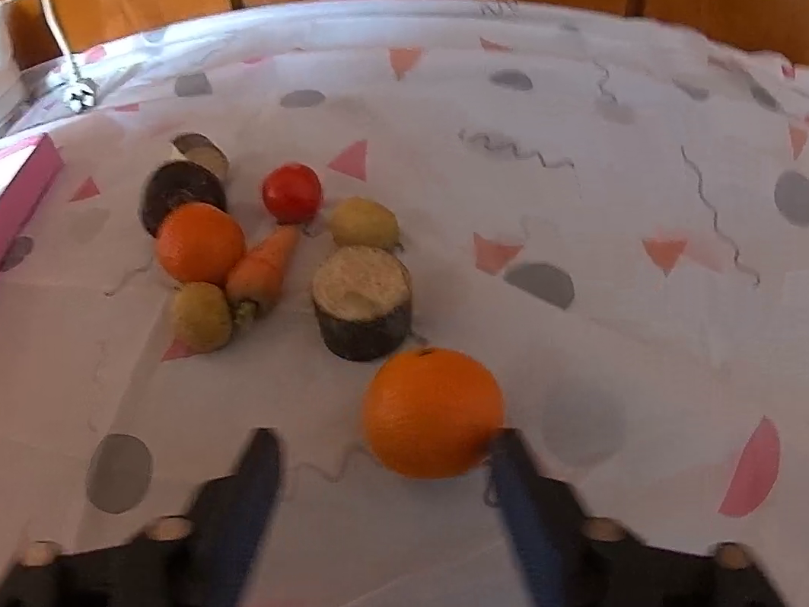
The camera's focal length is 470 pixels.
Input: With 12 o'clock as straight ahead, which is closer to the direction of the carrot for a viewer in front of the camera looking back at it: 3 o'clock or 9 o'clock?
Output: 3 o'clock
Input: Which of the carrot or the orange near [431, 408] could the wrist camera touch with a shorter straight move?
Output: The orange
Input: Once the picture is given a quarter turn to the left, is the orange near [431, 408] positioned lower or higher than the tomato near [291, 192]?
Output: Higher
Input: The carrot lands on which side, left or right, if the image is flipped top-to-bottom?
Output: Left
Input: If I tell someone to run a cable straight from the camera to one object, which needs more cable, the carrot or the orange near [431, 408]?
Output: The carrot
Input: If things can only be pushed rightward in the camera's view, which of the orange near [431, 408] or the tomato near [291, 192] should be pushed to widen the gap between them?
Output: The orange
